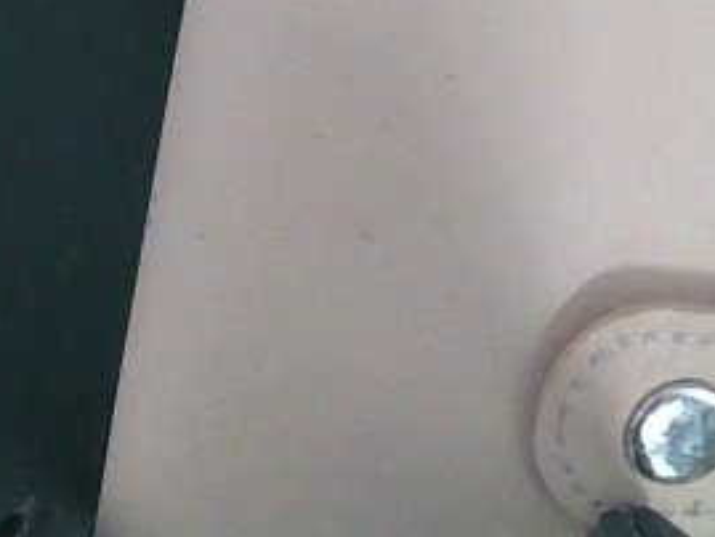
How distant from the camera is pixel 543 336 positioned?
9.9 cm

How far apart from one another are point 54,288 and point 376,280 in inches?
1.29

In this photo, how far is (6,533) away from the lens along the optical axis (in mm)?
87

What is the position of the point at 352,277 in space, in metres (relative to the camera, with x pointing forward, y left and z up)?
(0.096, 0.001, -0.001)

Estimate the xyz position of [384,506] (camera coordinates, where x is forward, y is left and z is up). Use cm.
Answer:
(9.8, -0.2, -2.2)

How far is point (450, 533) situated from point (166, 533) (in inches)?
1.04

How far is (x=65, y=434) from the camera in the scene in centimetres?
10.5

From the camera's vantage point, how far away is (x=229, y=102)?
92mm

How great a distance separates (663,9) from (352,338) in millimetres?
42

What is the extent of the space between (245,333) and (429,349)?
17mm

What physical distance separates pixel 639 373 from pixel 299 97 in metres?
0.039

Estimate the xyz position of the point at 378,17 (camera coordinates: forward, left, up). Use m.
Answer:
(0.093, -0.002, 0.023)

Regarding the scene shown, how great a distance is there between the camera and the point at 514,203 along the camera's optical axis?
0.097m

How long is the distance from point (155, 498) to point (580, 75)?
0.055 metres

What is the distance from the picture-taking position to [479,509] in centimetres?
10.0

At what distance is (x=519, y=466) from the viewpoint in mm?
100

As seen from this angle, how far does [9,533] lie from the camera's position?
87 millimetres

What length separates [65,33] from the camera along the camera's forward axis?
0.330ft
